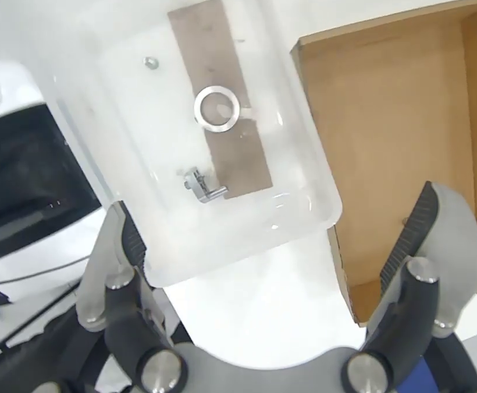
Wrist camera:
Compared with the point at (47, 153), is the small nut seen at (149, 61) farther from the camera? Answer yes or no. No
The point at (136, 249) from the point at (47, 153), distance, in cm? About 77.7cm.
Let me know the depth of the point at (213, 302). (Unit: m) About 0.389m.
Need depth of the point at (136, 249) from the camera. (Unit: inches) 4.3in.
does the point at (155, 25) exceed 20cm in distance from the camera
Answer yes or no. Yes
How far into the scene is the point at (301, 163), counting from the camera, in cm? Estimated at 32.9cm.
